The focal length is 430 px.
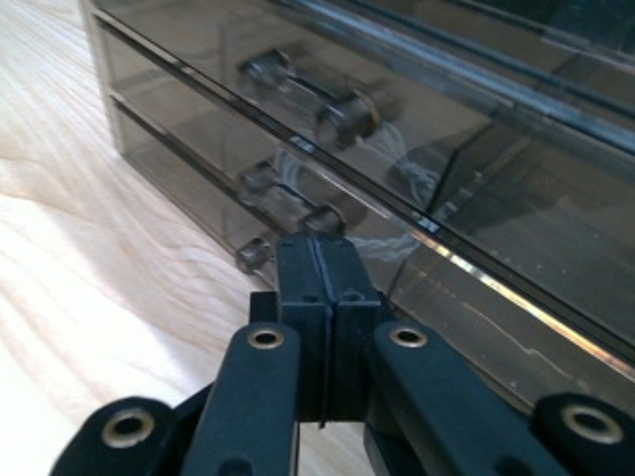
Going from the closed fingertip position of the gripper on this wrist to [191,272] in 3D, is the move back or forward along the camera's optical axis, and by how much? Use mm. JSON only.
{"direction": "forward", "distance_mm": 55}

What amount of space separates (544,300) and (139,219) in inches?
6.09

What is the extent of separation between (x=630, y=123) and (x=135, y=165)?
0.608ft

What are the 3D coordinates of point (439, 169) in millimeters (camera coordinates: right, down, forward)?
(25, -14, 92)

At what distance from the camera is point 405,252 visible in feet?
0.360

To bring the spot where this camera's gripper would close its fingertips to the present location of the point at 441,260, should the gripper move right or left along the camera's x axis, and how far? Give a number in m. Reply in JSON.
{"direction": "right", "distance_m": 0.031}

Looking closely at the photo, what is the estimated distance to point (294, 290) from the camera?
79 millimetres

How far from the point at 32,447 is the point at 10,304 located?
5.5 cm

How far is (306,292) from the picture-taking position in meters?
0.078

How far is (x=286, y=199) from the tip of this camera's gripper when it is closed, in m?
0.024

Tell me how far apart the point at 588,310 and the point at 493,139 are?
3.7 centimetres

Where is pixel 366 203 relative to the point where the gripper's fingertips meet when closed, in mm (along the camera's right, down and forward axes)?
(14, -15, -3)

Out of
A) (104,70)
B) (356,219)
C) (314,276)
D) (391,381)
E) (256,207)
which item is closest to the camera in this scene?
(391,381)

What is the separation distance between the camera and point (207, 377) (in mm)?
141

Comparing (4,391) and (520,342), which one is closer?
(520,342)

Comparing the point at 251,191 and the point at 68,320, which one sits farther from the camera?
the point at 68,320

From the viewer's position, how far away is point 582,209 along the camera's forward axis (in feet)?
0.254

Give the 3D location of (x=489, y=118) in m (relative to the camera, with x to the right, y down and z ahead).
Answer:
(0.030, -0.021, 0.079)

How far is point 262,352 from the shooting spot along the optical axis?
65mm

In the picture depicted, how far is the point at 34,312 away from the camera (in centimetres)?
14.7

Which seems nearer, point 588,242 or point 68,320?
point 588,242

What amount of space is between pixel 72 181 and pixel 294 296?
164 millimetres

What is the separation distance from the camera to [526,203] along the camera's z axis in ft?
0.274

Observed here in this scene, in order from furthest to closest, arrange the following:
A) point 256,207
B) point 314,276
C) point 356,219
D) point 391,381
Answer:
point 256,207 → point 356,219 → point 314,276 → point 391,381

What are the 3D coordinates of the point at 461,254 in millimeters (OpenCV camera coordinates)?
(32, 4, 99)

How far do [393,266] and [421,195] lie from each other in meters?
0.025

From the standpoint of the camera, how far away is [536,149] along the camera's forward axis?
7.7 centimetres
